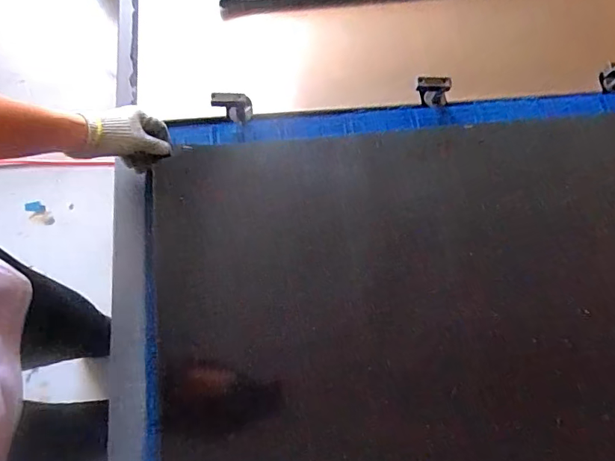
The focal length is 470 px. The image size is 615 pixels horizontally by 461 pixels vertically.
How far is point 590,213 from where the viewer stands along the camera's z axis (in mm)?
738

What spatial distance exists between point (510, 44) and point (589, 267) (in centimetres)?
39.7

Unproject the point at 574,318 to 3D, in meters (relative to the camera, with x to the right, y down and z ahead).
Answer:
(0.415, 0.136, 0.771)

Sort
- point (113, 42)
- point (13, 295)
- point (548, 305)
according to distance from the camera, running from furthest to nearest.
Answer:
point (113, 42) → point (548, 305) → point (13, 295)

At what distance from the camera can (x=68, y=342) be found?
847 mm

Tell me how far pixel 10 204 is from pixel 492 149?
4.006 ft

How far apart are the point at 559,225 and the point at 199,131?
56.8 centimetres

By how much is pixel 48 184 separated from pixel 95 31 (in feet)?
1.725

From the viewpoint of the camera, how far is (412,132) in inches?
28.33

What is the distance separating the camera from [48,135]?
523mm

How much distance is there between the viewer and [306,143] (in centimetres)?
71.2

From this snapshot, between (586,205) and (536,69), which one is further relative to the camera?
(536,69)

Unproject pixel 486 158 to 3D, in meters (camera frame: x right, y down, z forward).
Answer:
(0.267, -0.110, 0.724)

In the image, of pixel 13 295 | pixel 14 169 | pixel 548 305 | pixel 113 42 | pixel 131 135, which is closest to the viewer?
pixel 13 295

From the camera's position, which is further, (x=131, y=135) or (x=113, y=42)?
(x=113, y=42)

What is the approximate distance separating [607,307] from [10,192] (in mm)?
1390

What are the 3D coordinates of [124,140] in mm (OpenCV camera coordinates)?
(-230, -113, 579)

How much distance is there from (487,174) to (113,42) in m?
1.260

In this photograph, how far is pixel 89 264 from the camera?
4.427 feet

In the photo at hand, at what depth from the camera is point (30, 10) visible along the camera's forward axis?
4.477 feet

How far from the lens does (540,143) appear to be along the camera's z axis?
72.4 centimetres

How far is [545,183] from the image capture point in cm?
73.7

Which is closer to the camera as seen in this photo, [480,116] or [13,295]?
[13,295]
